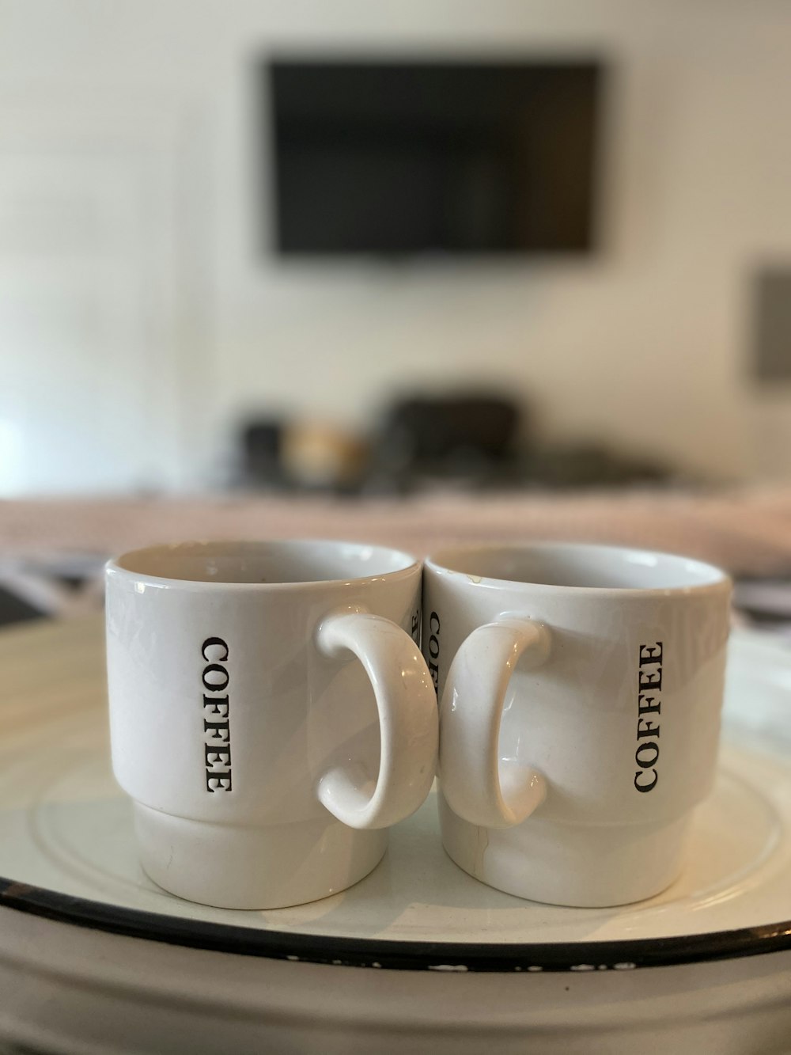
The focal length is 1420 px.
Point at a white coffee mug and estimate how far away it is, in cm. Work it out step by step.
Pixel: (268, 712)
Endpoints: (265, 544), (271, 905)
Size in pixels = √((271 - 265)² + (905 - 544)²) = 361 px
Actual size ≈ 9.3 cm
Depth = focal length × actual size / size in pixels = 1420 × 9.3 / 361 = 36.6 cm
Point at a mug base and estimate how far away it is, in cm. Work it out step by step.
Pixel: (253, 859)
Endpoints: (139, 855), (378, 863)
Size in pixels = √((378 - 139)² + (863 - 855)²) = 239 px
Actual size ≈ 6.2 cm
Depth = focal length × actual size / size in pixels = 1420 × 6.2 / 239 = 36.8 cm
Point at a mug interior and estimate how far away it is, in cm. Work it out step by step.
Pixel: (265, 561)
Endpoints: (115, 561), (414, 561)
Size in pixels = 414 - 115 = 299 px
Actual size ≈ 9.1 cm
Depth = focal length × actual size / size in pixels = 1420 × 9.1 / 299 = 43.2 cm
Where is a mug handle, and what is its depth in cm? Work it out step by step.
Pixel: (394, 721)
Endpoints: (381, 617), (389, 824)
Size in pixels = √((389 - 381)² + (824 - 617)²) = 207 px
Actual size ≈ 5.1 cm
Depth = focal length × actual size / size in pixels = 1420 × 5.1 / 207 = 35.0 cm
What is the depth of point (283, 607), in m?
0.359
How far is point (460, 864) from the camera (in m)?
0.388
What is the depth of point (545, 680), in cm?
36.9
